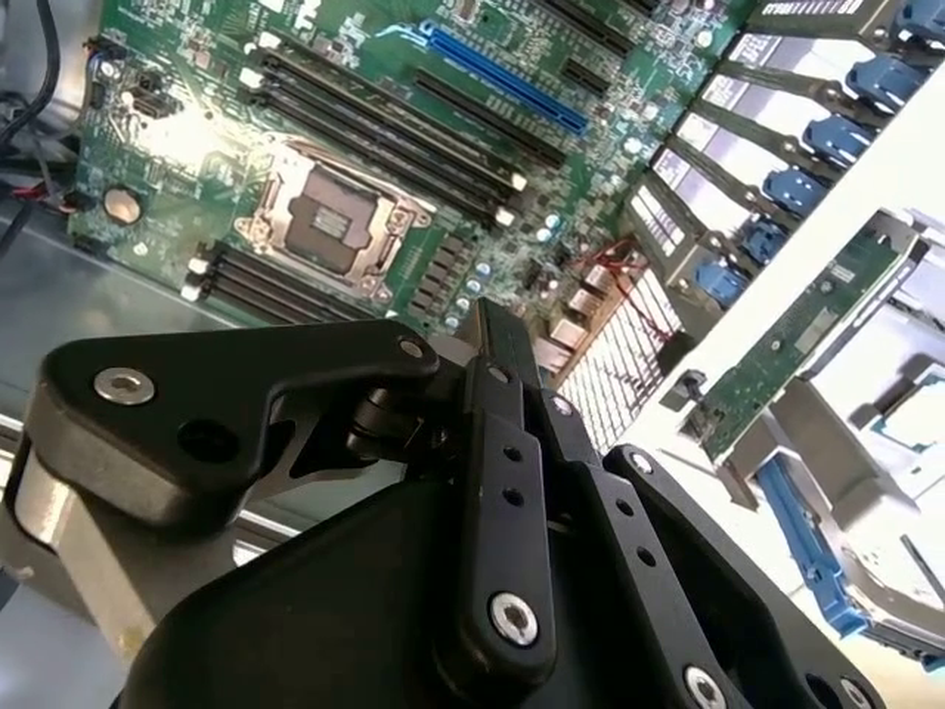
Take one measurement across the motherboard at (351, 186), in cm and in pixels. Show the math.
Actual span ~ 32.0 cm
Edges: (78, 186), (632, 186)
Apparent span = 632 - 78 = 554 px
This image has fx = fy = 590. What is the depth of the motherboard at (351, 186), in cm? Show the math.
Distance = focal length * actual span / apparent span = 590 * 32.0 / 554 = 34.1 cm
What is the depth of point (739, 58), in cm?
27.6
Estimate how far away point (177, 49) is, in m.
0.300
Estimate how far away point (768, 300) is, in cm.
19.7
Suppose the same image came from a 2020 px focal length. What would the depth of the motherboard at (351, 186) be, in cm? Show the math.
Distance = focal length * actual span / apparent span = 2020 * 32.0 / 554 = 116.7 cm
